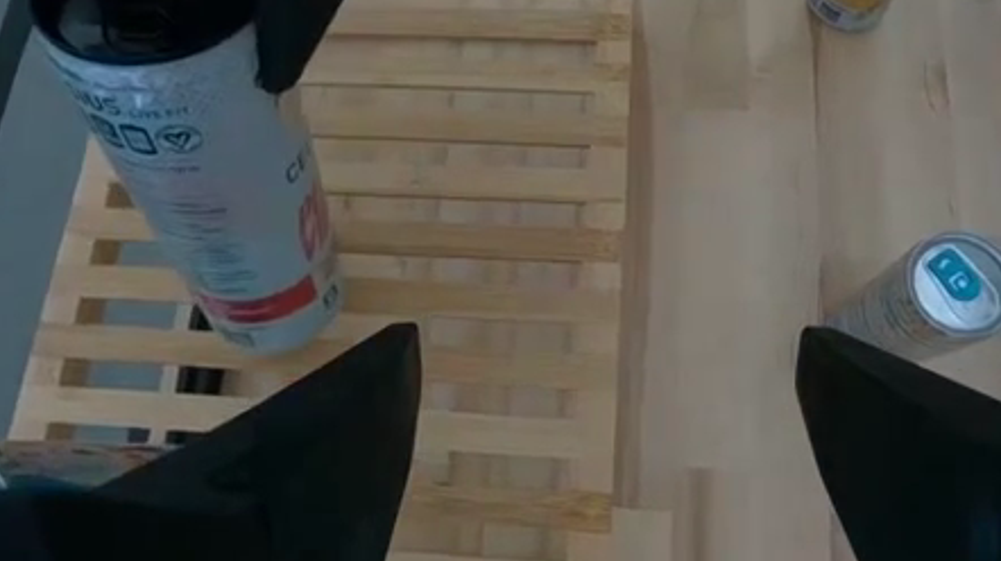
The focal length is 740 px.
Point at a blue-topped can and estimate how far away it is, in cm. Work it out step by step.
Position in the image: (943, 299)
Opposite edges: (894, 262), (962, 345)
Apparent size = √((962 − 894)² + (345 − 262)²) = 107 px
Real size ≈ 4.7 cm
Distance = focal length × real size ÷ apparent size = 740 × 4.7 ÷ 107 = 32.5 cm
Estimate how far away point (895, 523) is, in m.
0.086
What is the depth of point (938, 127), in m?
0.505
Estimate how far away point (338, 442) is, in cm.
7.0
